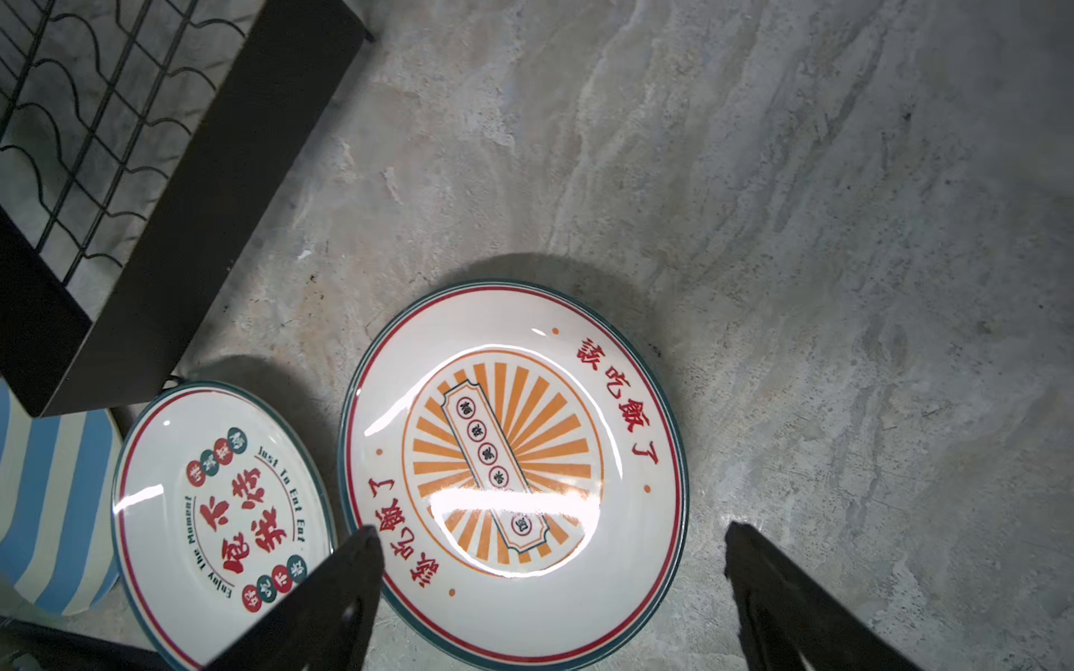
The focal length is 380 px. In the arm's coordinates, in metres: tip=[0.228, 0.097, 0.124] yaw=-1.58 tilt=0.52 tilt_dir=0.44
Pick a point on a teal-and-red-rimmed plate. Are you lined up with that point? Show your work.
Teal-and-red-rimmed plate: pixel (512, 464)
Spot straight below the gripper: (599, 430)
Error right in the image ≈ -0.051 m
Error up in the image ≈ -0.022 m
Image right, in the arm's axes = (cos(yaw), sin(yaw)) = (cos(-1.58), sin(-1.58)) = (-0.009, -1.000)
Image up, in the arm's axes = (-sin(yaw), cos(yaw)) = (1.000, -0.009)
Move = error right * image right + error up * image up = -0.051 * (-0.009, -1.000) + (-0.022) * (1.000, -0.009) = (-0.022, 0.051) m
New position = tip + move = (0.228, 0.097) + (-0.022, 0.051) = (0.206, 0.148) m
Length of the move = sqrt((-0.022)^2 + 0.051^2) = 0.056 m
Lined up (within 0.02 m)? 0.056 >= 0.02, so no
